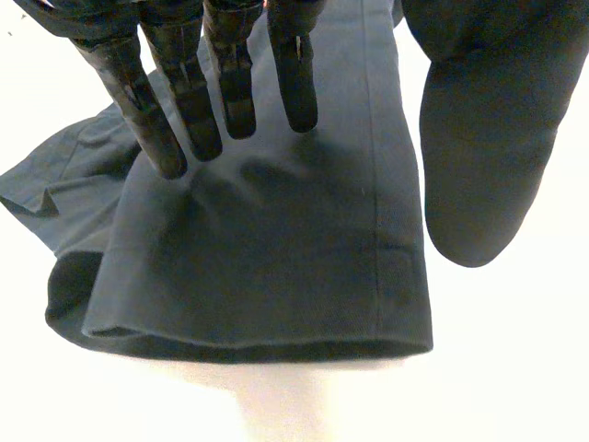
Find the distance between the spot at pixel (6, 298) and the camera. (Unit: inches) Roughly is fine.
It's roughly 12 inches from the lens.
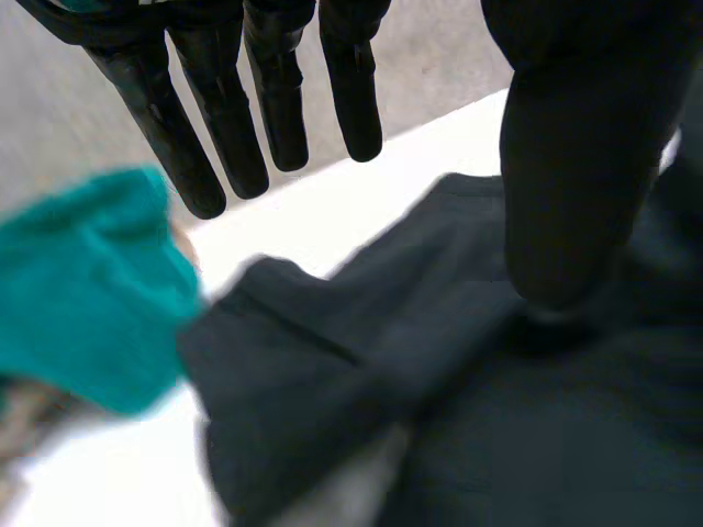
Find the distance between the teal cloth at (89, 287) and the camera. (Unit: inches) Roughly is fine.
It's roughly 15 inches from the lens.
